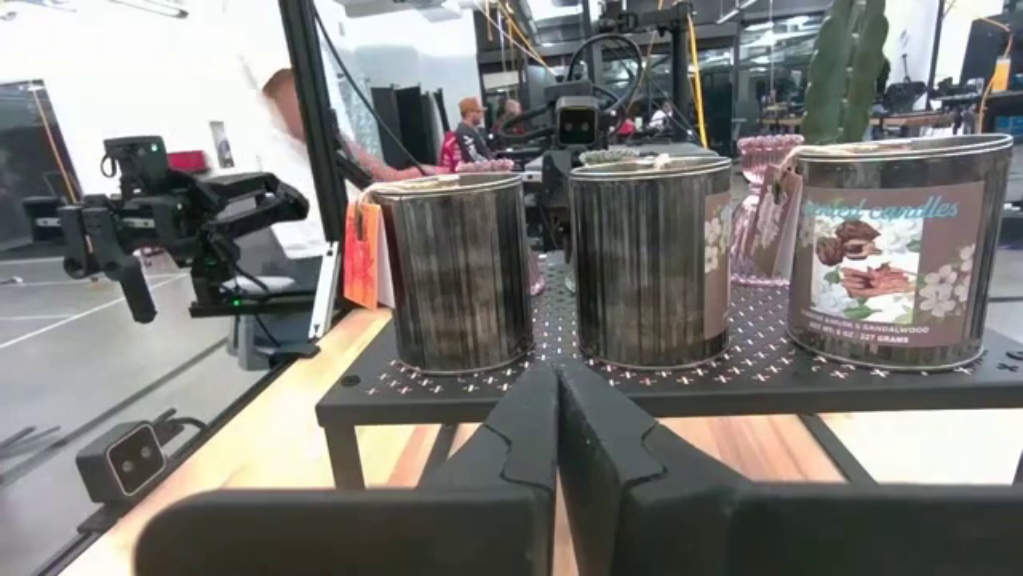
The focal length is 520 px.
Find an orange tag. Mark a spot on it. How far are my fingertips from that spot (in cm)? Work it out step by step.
Where the fingertips would meet: at (555, 380), depth ≈ 10.9 cm
Orange tag: at (360, 239), depth ≈ 24.6 cm
Forward = object depth - fingertip depth = 24.6 - 10.9 = 13.7 cm
Right of the fingertips ≈ -7.9 cm
Down from the fingertips ≈ -4.4 cm
Total distance = sqrt(forward^2 + right^2 + down^2) = sqrt(13.7^2 + (-7.9)^2 + (-4.4)^2) = 16.4 cm
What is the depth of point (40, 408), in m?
2.446
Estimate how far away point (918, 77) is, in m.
4.325
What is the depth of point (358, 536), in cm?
3.5
